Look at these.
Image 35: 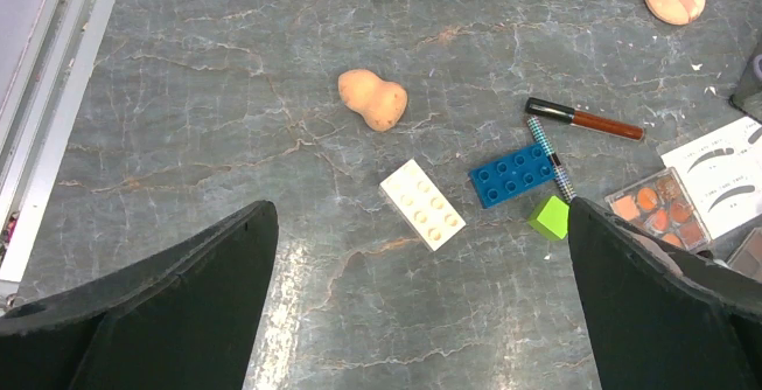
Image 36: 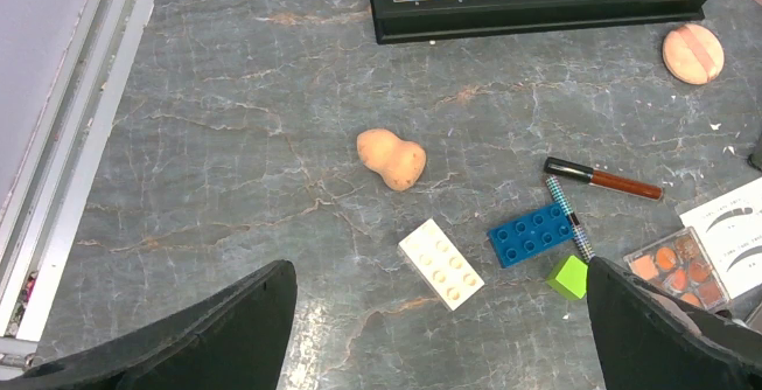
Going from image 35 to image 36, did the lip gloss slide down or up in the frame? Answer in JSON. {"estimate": "down"}
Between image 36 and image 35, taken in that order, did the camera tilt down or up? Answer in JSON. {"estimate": "down"}
